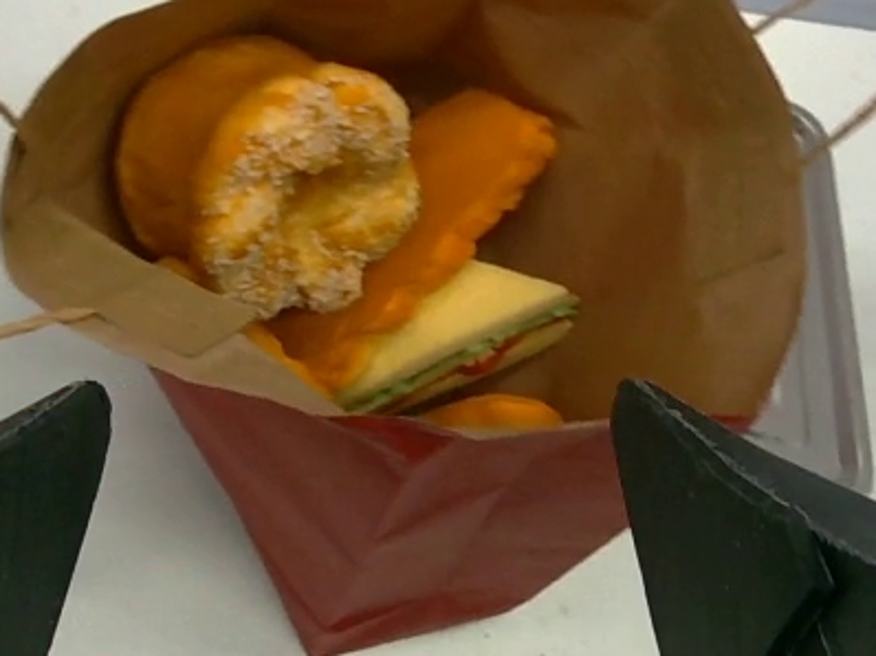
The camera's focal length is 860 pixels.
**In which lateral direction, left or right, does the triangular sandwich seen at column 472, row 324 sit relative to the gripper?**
Right.

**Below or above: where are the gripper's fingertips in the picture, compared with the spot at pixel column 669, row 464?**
Above.

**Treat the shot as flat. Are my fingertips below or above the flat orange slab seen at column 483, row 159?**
Below.

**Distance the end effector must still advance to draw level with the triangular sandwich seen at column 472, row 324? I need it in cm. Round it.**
19 cm.

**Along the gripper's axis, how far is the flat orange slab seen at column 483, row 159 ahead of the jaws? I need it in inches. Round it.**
10 in.

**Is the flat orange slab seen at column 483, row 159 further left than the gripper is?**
Nope.

